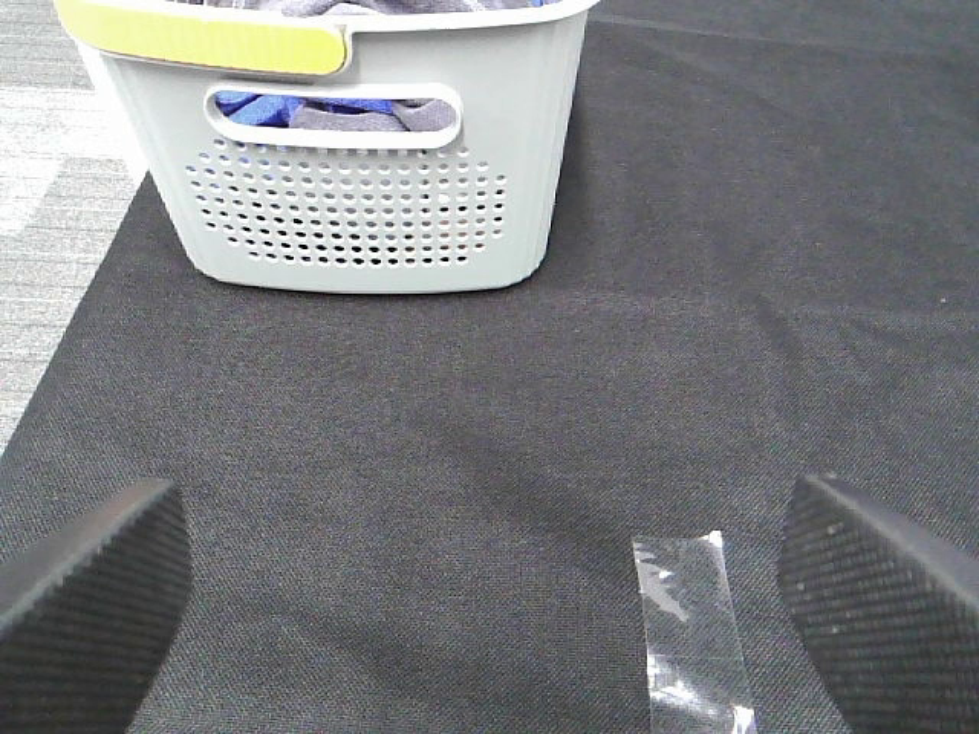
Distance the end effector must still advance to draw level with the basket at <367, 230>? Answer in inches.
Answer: Something like 12.3 in.
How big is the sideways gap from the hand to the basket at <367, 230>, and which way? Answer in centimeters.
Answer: 6.2 cm left, more or less.
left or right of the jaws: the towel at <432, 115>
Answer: Left, that's it.
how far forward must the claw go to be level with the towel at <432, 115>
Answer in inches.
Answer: About 11.0 in.
